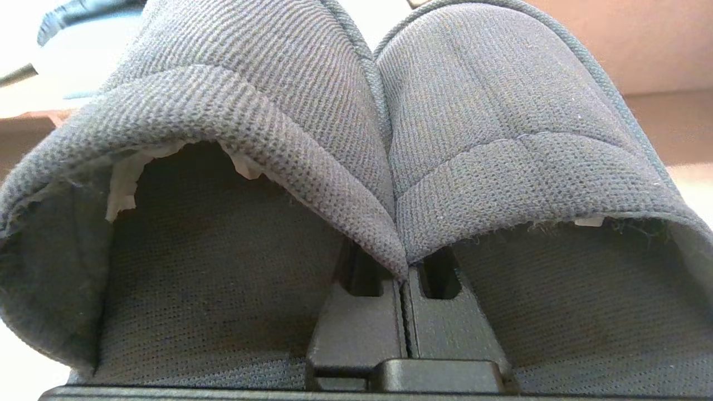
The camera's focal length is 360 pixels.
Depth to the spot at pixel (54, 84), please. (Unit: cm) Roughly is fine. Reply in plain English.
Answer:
The spot at pixel (54, 84) sits 69 centimeters from the camera.
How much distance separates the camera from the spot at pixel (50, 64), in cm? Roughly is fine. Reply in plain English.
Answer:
The spot at pixel (50, 64) is at a depth of 68 centimeters.
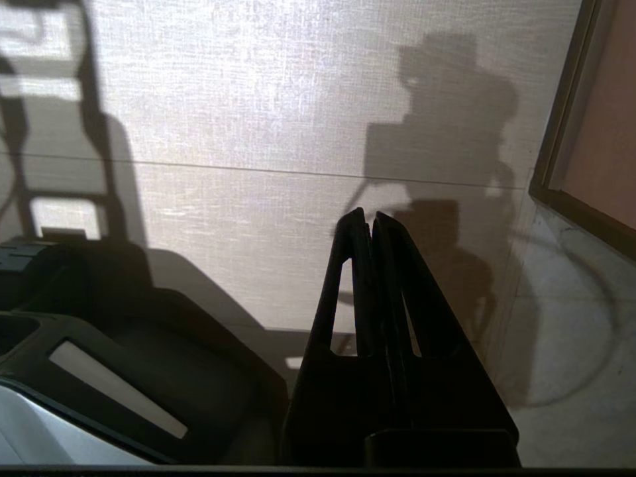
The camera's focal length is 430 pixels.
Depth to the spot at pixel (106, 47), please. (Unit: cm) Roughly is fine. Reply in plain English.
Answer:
The spot at pixel (106, 47) sits 42 centimeters from the camera.
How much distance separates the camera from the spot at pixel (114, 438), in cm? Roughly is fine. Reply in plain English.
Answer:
The spot at pixel (114, 438) is at a depth of 29 centimeters.
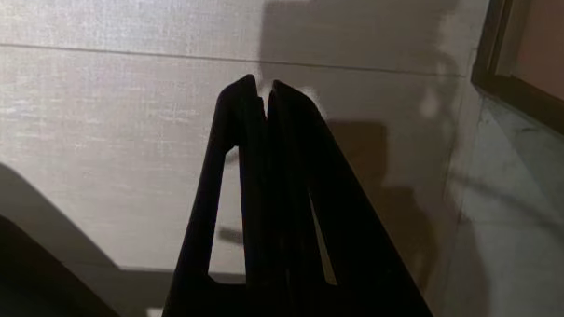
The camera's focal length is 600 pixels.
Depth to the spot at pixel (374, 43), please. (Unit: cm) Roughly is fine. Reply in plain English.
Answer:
The spot at pixel (374, 43) sits 48 centimeters from the camera.
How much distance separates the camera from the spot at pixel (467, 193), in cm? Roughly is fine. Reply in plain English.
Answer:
The spot at pixel (467, 193) is at a depth of 54 centimeters.
